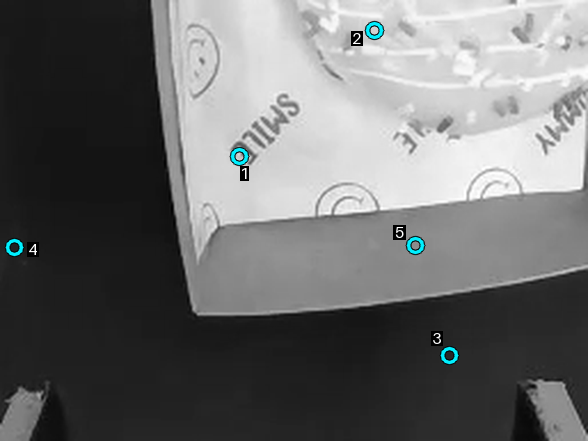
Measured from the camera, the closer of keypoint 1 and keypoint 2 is keypoint 2.
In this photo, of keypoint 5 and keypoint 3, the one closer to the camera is keypoint 5.
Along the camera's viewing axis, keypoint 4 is 0.218 m out.
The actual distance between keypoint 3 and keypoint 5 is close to 0.054 m.
